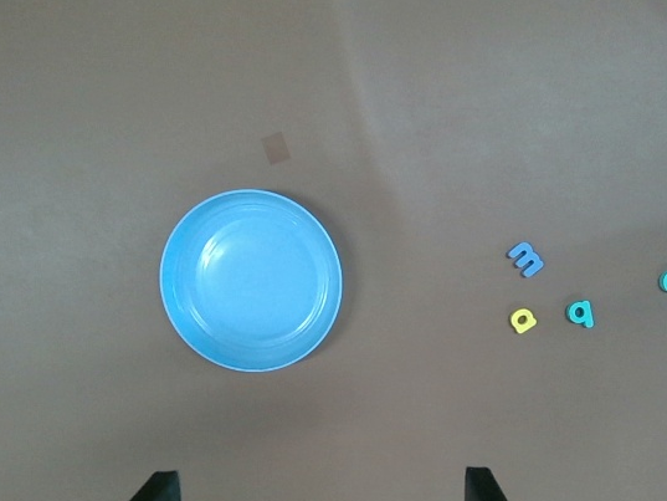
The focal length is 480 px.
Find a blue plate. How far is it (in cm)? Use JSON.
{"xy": [250, 265], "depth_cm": 53.5}
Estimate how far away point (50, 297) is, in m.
0.550
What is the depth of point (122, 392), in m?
0.566
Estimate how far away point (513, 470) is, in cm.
57.2
